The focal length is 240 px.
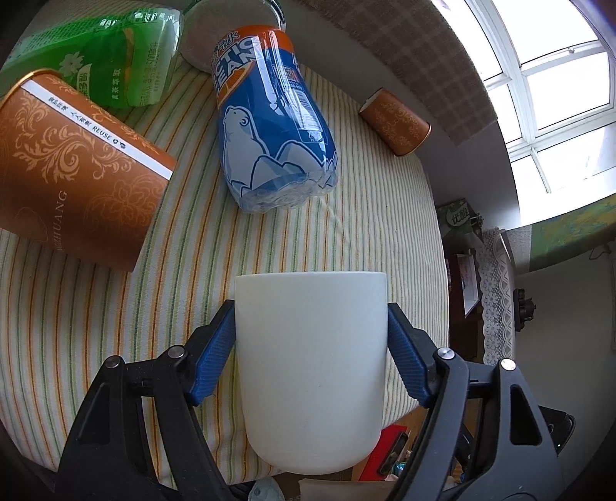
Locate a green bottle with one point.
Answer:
(115,58)

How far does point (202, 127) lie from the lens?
138 mm

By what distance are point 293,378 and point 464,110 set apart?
48.7 centimetres

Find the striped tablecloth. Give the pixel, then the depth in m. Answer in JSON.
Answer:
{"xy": [366, 239], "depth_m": 0.222}

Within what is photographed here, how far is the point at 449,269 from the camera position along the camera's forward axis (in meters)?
0.60

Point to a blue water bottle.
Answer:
[269,127]

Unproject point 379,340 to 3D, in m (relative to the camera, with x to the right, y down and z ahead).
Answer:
(0.030, 0.040, 0.090)

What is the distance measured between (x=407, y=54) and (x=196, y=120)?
315 mm

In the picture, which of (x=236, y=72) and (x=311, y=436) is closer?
(x=311, y=436)

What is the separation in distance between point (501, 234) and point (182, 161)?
1.10 meters

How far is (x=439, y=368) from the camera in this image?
66 mm

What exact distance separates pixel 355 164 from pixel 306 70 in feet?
0.46

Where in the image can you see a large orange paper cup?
[73, 169]

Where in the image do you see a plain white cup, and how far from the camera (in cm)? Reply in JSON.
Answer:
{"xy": [312, 370], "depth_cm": 7.8}

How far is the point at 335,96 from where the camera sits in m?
0.26

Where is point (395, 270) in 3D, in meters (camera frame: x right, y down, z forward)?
(0.095, 0.028, 0.244)

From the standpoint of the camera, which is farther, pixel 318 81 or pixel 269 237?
pixel 318 81

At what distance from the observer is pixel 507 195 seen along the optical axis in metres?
0.59

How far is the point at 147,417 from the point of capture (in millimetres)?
76

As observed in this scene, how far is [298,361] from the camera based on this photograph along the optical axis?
3.10 inches

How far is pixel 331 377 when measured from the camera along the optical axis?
3.06 inches

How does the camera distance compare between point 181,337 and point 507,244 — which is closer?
point 181,337
